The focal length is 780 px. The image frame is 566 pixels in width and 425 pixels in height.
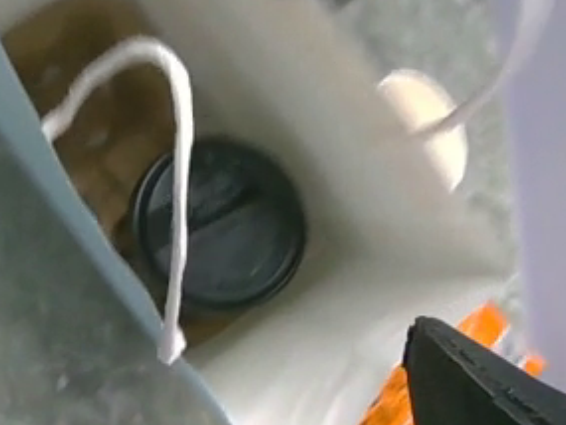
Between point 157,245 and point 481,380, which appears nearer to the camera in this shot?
point 481,380

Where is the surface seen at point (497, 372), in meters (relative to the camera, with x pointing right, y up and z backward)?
(0.031, -0.023, -0.114)

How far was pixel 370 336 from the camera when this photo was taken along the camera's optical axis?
29.7 cm

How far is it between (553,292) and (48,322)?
0.474m

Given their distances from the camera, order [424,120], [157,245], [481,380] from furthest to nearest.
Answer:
[424,120] → [157,245] → [481,380]

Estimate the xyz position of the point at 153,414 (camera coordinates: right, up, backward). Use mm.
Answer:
(-84, -131, -499)

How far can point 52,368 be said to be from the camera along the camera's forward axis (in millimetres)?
466

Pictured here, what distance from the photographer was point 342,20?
2.251ft

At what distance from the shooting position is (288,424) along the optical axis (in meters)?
0.279

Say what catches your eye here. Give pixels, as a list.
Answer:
- loose handle (179,207)
- coffee (221,223)

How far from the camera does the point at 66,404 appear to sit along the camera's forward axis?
0.466 meters

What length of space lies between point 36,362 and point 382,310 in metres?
0.246

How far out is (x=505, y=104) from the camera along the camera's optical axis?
798 millimetres

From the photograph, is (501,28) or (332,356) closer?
(332,356)

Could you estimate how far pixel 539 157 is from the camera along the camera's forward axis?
2.510ft

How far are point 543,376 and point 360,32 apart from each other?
14.00 inches

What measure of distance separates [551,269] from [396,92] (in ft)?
1.025

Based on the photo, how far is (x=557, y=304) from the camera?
73.1cm
